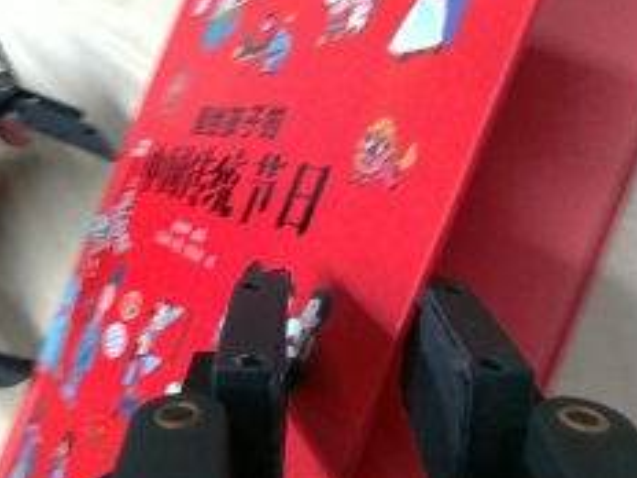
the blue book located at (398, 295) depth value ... not found
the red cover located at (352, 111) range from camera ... 0.126 m
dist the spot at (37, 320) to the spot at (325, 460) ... 0.204 m
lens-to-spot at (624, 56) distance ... 0.153 m
